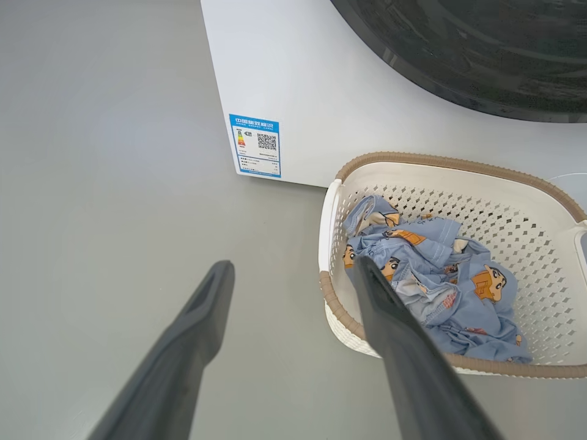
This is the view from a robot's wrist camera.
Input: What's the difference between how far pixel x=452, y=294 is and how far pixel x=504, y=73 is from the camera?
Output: About 8.0 cm
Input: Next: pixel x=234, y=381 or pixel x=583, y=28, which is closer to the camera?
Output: Pixel x=583, y=28
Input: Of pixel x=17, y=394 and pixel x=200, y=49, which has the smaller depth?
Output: Pixel x=17, y=394
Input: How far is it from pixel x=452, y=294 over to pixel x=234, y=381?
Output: About 25.4 cm
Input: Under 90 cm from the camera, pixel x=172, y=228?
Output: Yes
